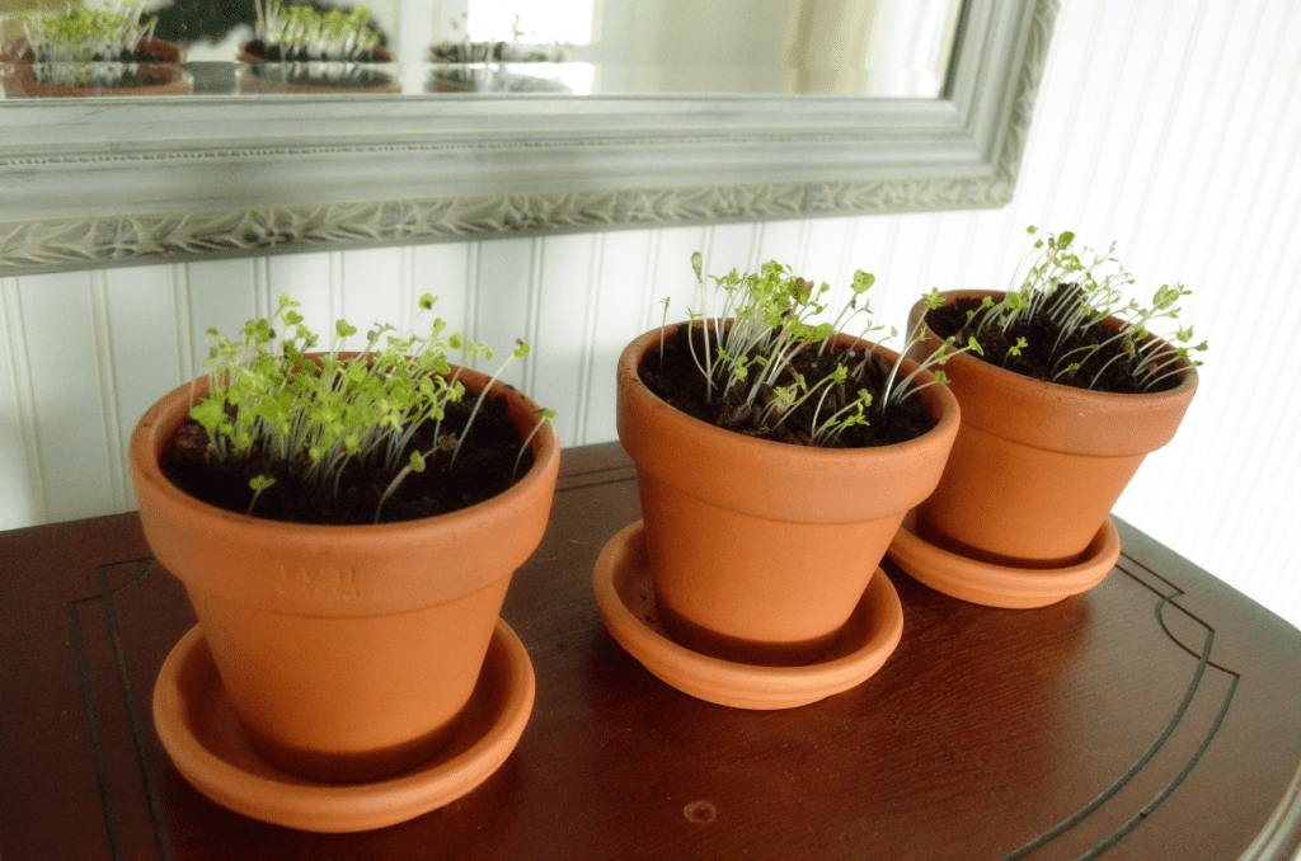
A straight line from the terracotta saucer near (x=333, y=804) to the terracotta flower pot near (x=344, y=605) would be 2.5 inches long.
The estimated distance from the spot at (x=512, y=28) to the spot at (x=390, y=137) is 2.5 inches.
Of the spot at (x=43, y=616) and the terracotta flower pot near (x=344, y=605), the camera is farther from the spot at (x=43, y=616).
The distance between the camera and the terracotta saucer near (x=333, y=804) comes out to 14.5 inches.
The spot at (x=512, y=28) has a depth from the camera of 20.0 inches.
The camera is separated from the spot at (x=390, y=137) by 19.7 inches.
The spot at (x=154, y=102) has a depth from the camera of 18.0 inches.
